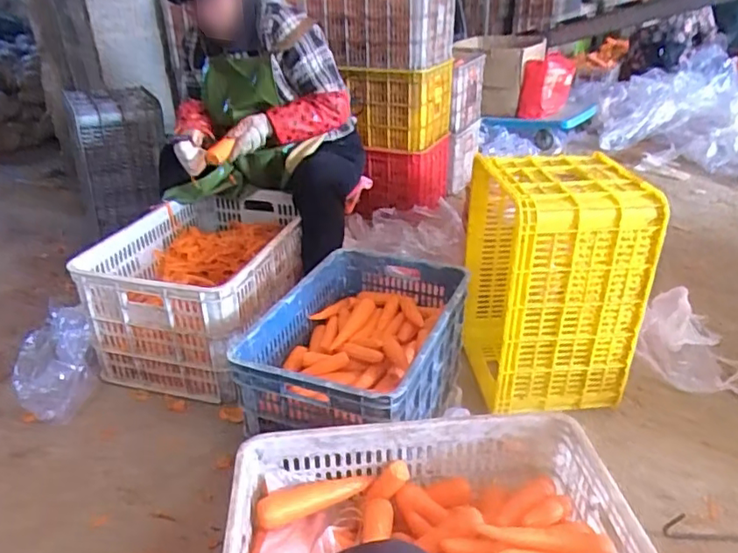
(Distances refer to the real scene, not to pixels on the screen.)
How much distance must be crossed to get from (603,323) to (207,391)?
90.6cm

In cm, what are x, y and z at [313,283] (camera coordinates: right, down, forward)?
(-13.3, 1.6, 139.7)

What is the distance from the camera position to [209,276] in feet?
5.314

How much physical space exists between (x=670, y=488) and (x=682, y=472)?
0.057 m

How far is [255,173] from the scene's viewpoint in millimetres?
1783

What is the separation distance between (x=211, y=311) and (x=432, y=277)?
548mm

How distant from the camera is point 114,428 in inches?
50.98

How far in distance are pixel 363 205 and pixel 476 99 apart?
0.770 m

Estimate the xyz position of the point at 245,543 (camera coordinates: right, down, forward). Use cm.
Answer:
(-17.3, 37.5, 81.3)

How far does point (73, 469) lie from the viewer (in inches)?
47.35

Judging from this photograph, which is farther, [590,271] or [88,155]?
[88,155]

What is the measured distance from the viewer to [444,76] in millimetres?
2131

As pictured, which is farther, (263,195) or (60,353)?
(263,195)

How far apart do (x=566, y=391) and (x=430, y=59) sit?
50.87 inches

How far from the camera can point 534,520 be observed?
0.794 meters

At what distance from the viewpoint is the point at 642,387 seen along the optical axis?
4.637 feet

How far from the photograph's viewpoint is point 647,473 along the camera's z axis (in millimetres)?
1182

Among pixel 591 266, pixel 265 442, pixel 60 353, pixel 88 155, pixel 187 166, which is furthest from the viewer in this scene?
pixel 88 155

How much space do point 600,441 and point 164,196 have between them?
4.472ft

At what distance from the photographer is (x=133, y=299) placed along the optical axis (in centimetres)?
133.5

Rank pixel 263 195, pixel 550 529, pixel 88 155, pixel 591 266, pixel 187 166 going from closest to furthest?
pixel 550 529
pixel 591 266
pixel 187 166
pixel 263 195
pixel 88 155

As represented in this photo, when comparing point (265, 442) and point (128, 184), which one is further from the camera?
point (128, 184)

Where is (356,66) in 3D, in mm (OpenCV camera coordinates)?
(-43, -744, 2050)
